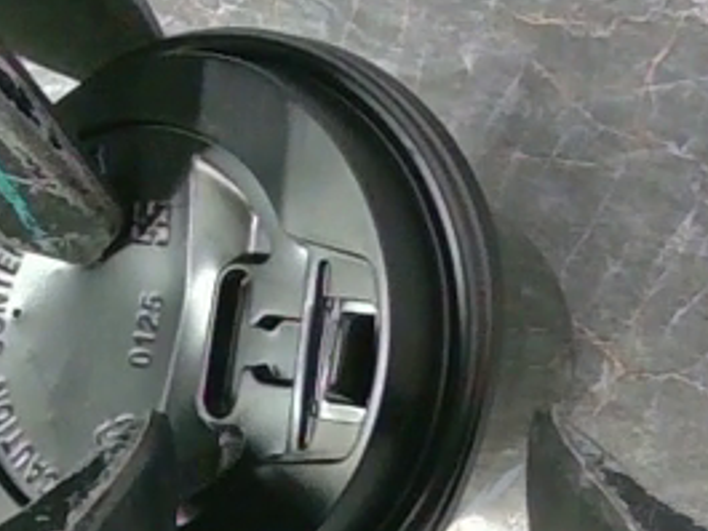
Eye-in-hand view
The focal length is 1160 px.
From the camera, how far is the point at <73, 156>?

151 mm

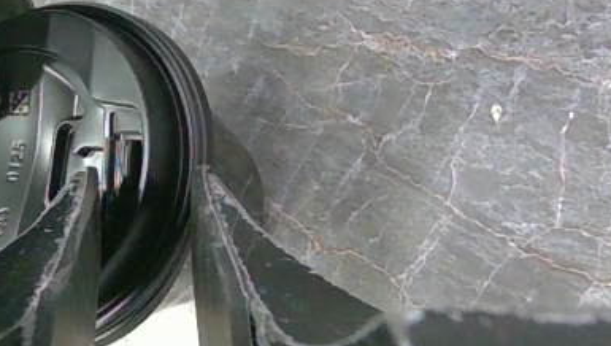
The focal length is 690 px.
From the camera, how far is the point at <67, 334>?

82 mm

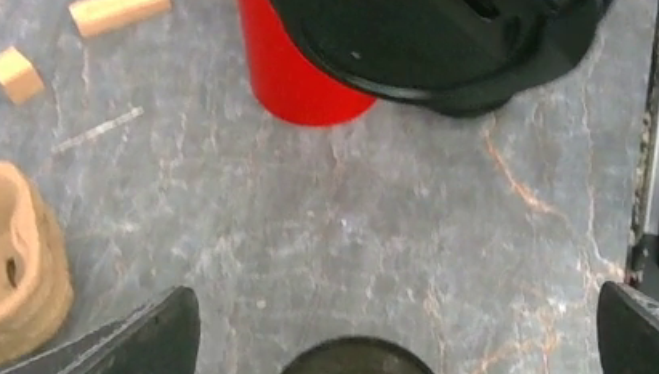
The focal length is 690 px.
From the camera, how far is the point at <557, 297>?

442 mm

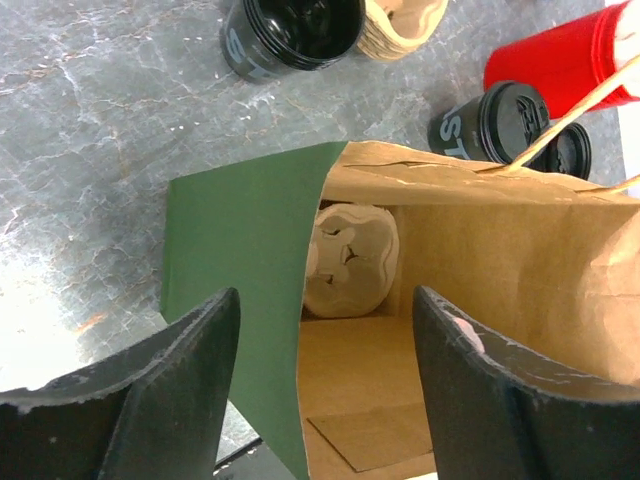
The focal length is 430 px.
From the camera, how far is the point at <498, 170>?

164 mm

